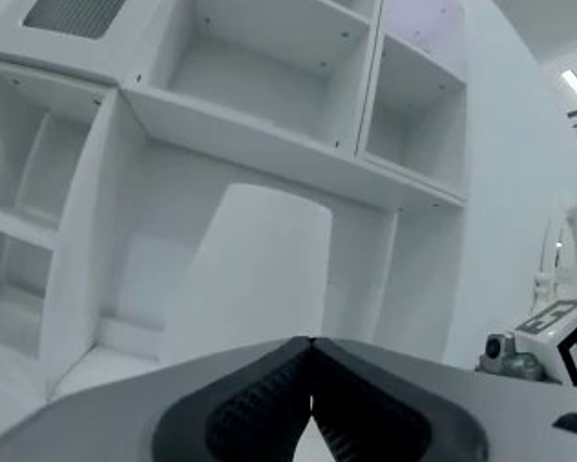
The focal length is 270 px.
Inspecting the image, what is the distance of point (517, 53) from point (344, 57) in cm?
128.5

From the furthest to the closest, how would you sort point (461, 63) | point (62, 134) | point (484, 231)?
1. point (484, 231)
2. point (461, 63)
3. point (62, 134)

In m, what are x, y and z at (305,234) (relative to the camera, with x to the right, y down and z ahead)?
(0.015, 0.003, 0.239)

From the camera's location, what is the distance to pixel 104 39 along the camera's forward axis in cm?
32.5

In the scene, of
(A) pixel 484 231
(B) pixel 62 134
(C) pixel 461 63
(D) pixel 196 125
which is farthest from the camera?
(A) pixel 484 231

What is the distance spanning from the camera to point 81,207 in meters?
0.36

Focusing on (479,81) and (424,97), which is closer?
(424,97)

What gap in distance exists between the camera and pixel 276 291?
224mm

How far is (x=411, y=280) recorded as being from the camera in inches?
25.50

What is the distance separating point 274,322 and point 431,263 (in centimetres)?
50.7

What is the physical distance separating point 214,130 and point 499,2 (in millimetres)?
5774

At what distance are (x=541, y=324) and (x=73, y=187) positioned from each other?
547 millimetres

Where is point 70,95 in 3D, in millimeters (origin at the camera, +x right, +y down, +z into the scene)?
(-377, -220, 373)

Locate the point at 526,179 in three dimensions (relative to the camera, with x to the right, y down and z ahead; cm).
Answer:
(105.5, -20.8, 96.3)

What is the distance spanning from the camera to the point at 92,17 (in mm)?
320

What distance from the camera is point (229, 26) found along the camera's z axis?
0.56 m

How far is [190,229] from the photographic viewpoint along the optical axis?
2.011 ft

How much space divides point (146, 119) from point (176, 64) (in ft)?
0.67

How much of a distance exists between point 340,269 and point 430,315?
249 millimetres

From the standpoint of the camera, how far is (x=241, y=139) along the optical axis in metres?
0.47

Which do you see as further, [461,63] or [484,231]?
[484,231]

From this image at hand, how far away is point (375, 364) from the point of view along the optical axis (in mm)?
88

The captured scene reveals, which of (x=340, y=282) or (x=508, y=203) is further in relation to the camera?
(x=508, y=203)
